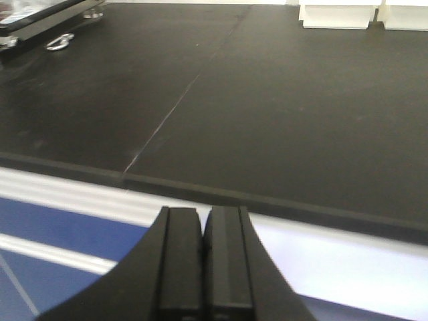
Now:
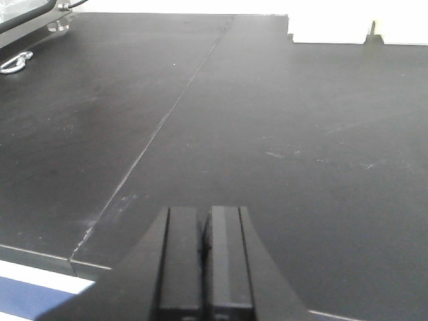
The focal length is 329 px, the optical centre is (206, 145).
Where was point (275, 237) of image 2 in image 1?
[279, 162]
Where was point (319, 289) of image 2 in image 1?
[310, 192]
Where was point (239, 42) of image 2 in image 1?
[254, 27]
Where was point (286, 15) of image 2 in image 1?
[298, 6]
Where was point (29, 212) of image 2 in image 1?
[87, 146]
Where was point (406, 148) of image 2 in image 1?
[392, 106]
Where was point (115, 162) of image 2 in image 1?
[151, 114]
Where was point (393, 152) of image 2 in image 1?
[381, 109]
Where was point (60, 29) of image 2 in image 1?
[94, 16]
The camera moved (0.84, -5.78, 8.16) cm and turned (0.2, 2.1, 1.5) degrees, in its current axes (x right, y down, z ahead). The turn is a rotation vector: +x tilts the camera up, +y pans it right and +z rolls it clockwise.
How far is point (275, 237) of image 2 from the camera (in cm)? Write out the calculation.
Match in image 1: (279, 162)
Lens distortion: small
Corrected for the turn = (279, 162) rotated by (-0.2, -2.1, -1.5) degrees = (267, 161)
Shift in y = 161 - 237 = -76 px
Pixels from centre = 161 - 145 = 16 px
Depth = (focal length × move down - pixels from centre × move ahead) / shift = (329 × (-5.78) - 16 × 8.16) / (-76) = (-1901.62 - 130.56) / (-76) = -2032.18 / (-76) = 26.7 cm
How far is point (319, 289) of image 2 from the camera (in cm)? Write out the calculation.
Match in image 1: (310, 192)
Lens distortion: small
Corrected for the turn = (310, 192) rotated by (-0.2, -2.1, -1.5) degrees = (298, 190)
Shift in y = 190 - 289 = -99 px
Pixels from centre = 190 - 145 = 45 px
Depth = (focal length × move down - pixels from centre × move ahead) / shift = (329 × (-5.78) - 45 × 8.16) / (-99) = (-1901.62 - 367.2) / (-99) = -2268.82 / (-99) = 22.9 cm
